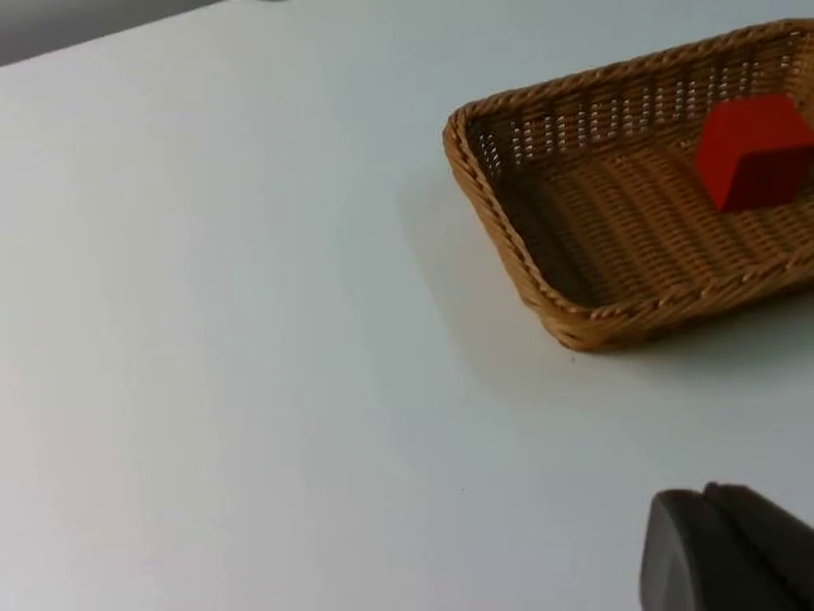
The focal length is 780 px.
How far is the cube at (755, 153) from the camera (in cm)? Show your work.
Actual size ≈ 7.0 cm
Edges: (747, 98), (764, 205)
Apparent size = √((764 − 747)² + (205 − 98)²) = 108 px
Distance from the camera = focal length × actual size / apparent size = 780 × 7.0 / 108 = 50.6 cm
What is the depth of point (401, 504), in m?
0.414
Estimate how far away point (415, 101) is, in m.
0.617
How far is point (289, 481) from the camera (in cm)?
42.6
